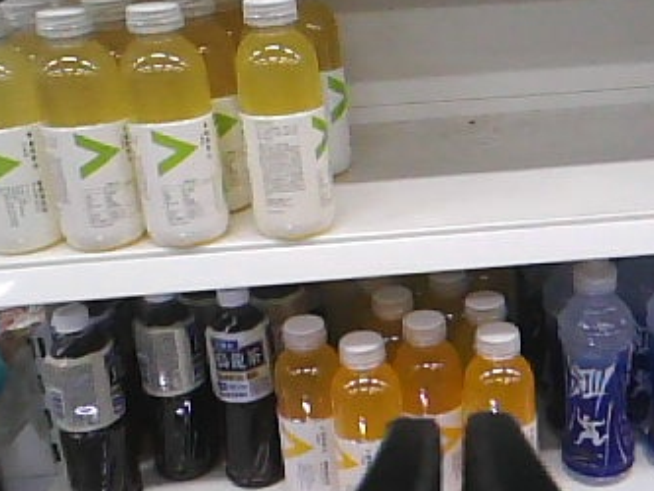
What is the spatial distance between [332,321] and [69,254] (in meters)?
0.268

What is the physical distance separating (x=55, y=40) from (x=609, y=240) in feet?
1.447

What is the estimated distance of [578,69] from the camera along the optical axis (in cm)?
103.2

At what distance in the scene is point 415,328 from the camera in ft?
2.797

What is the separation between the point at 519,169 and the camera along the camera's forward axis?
0.879 meters

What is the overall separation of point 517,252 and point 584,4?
0.376 meters

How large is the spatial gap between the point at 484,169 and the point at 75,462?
0.469 m

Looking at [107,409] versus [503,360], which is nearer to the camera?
[503,360]

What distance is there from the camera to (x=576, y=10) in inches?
39.59

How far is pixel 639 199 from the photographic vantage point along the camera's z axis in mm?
786

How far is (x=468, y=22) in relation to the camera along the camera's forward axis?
3.331 ft

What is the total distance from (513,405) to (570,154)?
24.8 cm

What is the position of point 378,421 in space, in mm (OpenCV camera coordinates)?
(44, 152, 841)

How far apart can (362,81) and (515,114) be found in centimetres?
16.9

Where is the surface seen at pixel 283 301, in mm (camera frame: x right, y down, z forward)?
(-41, 54, 944)

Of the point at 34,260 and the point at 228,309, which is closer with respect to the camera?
the point at 34,260

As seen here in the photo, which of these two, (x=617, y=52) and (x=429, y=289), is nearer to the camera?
(x=429, y=289)

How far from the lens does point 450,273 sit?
0.954 metres

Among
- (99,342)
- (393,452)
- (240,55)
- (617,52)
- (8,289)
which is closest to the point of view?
(393,452)

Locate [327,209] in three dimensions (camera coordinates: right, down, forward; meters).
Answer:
(0.000, -0.029, 0.774)

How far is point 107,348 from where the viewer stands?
91.7 centimetres

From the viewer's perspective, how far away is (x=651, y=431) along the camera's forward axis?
3.005ft

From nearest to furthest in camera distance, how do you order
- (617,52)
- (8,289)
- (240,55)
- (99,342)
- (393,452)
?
(393,452) < (240,55) < (8,289) < (99,342) < (617,52)
